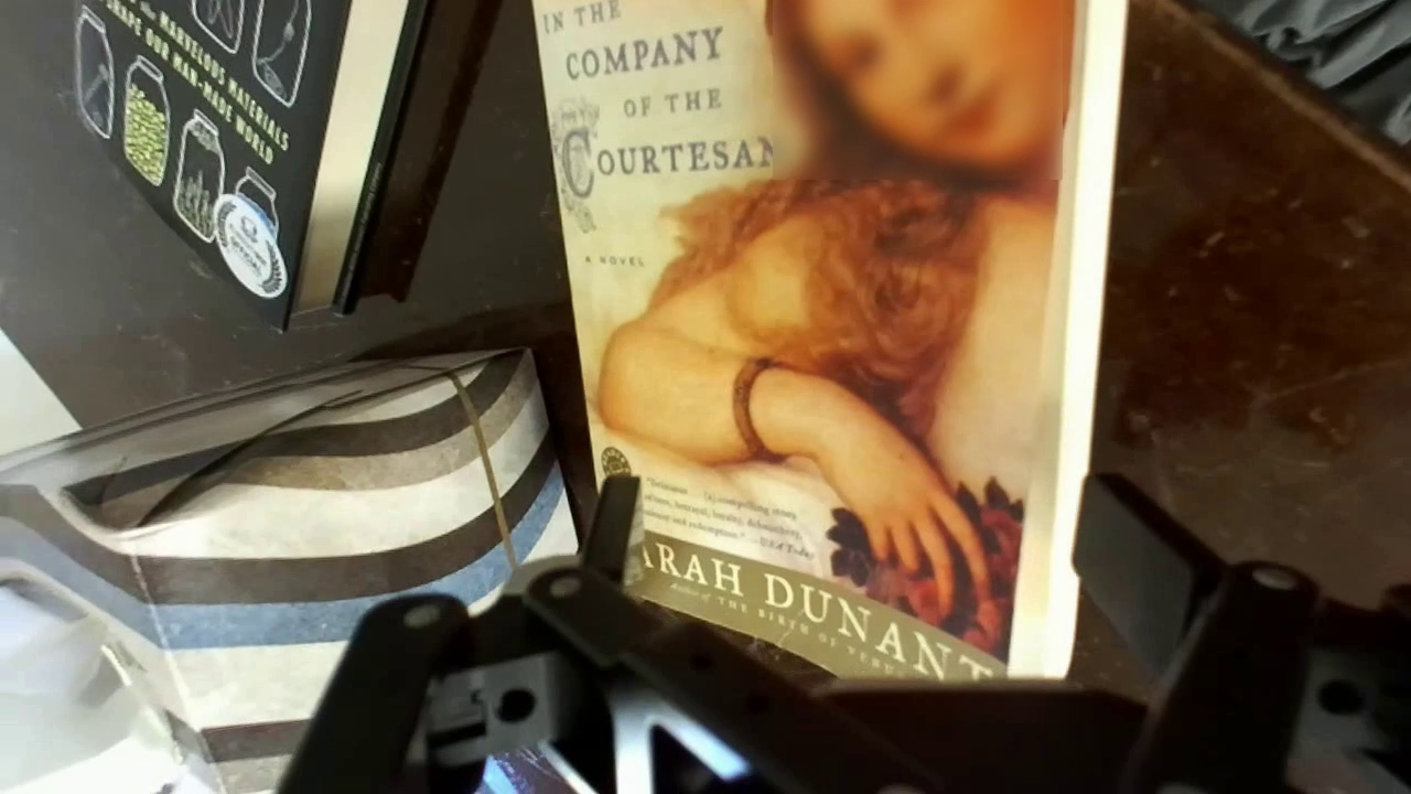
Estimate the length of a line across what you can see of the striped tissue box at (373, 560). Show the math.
Actual span ≈ 13.5 cm
Edges: (108, 625), (569, 512)
Span in the image = √((569 − 108)² + (625 − 512)²) = 475 px
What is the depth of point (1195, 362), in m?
0.17
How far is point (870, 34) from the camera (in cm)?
15.9
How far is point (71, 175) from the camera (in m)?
0.41
